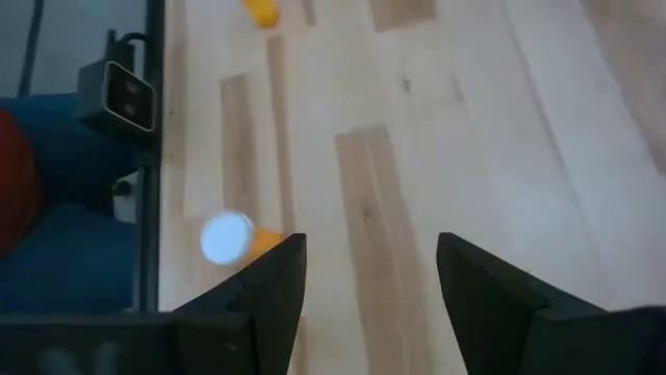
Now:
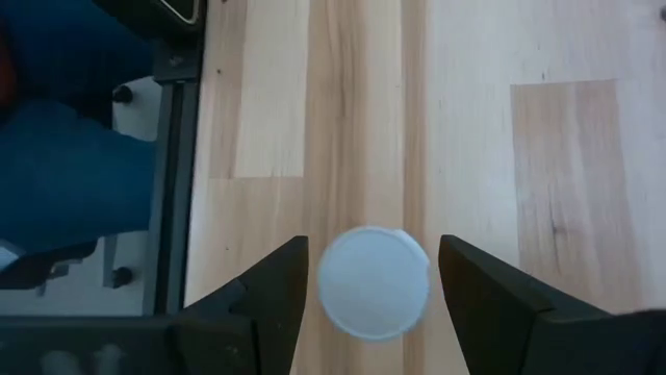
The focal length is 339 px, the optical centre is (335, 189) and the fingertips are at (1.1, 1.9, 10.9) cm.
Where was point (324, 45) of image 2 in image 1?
[230, 129]
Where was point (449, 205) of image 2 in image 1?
[307, 210]
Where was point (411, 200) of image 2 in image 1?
[286, 212]
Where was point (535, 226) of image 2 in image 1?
[354, 215]
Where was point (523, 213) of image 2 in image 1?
[347, 208]
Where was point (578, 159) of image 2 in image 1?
[373, 172]
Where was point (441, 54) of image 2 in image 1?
[295, 124]
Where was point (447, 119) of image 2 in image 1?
[302, 160]
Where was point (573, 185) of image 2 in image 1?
[372, 187]
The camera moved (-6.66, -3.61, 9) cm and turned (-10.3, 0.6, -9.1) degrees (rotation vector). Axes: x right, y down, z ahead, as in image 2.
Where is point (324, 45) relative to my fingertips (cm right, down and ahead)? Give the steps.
In image 1: (230, 129)
Lens distortion: small
Corrected for the turn = (230, 129) rotated by (10.3, -0.6, 9.1) degrees = (237, 46)
Disparity in x = 237 − 324 = -87 px
Pixels from centre = 237 − 335 = -98 px
Depth = (focal length × move right − pixels from centre × move ahead) / disparity = (339 × (-6.66) − (-98) × 9) / (-87) = (-2257.74 − (-882)) / (-87) = -1375.74 / (-87) = 15.8 cm
Right of the camera = (x − centre x) × depth / focal length = (324 − 335) × 15.8 / 339 = -0.5 cm
Down from the camera = (y − centre y) × depth / focal length = (45 − 189) × 15.8 / 339 = -6.7 cm
From the fingertips = (right, down, depth) − fingertips = (-0.5, -6.7, 15.8) − (1.1, 1.9, 10.9) = (-1.6, -8.6, 4.9) cm
Would closing now pinch that exact spot? no
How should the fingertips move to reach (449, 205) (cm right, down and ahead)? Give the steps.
In image 1: (307, 210)
Lens distortion: small
Corrected for the turn = (307, 210) rotated by (10.3, -0.6, 9.1) degrees = (305, 144)
Disparity in x = 305 − 449 = -144 px
Pixels from centre = 305 − 335 = -30 px
Depth = (focal length × move right − pixels from centre × move ahead) / disparity = (339 × (-6.66) − (-30) × 9) / (-144) = (-2257.74 − (-270)) / (-144) = -1987.74 / (-144) = 13.8 cm
Right of the camera = (x − centre x) × depth / focal length = (449 − 335) × 13.8 / 339 = 4.6 cm
Down from the camera = (y − centre y) × depth / focal length = (205 − 189) × 13.8 / 339 = 0.7 cm
From the fingertips = (right, down, depth) − fingertips = (4.6, 0.7, 13.8) − (1.1, 1.9, 10.9) = (3.5, -1.2, 2.9) cm
Would closing now pinch that exact spot? no
